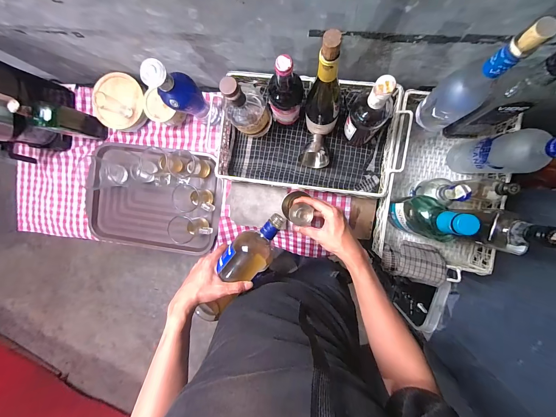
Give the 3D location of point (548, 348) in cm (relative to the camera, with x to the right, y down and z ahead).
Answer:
(52.0, 26.9, 48.7)

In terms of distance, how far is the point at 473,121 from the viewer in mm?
524

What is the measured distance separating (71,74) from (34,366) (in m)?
1.787

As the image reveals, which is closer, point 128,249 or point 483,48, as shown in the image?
point 483,48

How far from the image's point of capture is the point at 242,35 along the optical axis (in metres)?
0.477

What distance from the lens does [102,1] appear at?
425mm

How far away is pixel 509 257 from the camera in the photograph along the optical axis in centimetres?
59.8

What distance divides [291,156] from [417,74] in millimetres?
325

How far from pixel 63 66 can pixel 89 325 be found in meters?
1.582

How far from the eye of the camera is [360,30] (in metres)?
0.422

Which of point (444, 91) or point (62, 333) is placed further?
point (62, 333)

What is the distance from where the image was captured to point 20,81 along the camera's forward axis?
0.683 metres

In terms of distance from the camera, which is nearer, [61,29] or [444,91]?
[444,91]

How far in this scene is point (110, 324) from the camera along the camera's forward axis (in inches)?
63.32

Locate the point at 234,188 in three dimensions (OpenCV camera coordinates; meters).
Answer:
(-0.119, -0.054, 0.689)

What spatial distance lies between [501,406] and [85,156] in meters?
1.245

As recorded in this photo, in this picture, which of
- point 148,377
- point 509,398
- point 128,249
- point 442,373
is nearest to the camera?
point 148,377

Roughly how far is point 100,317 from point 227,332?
1667 mm

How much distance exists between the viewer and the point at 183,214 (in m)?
0.751

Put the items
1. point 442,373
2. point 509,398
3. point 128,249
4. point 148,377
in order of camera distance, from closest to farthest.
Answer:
point 148,377
point 509,398
point 442,373
point 128,249

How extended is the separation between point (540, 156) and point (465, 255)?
1.028 ft

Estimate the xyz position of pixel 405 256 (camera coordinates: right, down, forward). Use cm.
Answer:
(28.9, 10.9, 57.2)

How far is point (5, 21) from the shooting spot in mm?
514
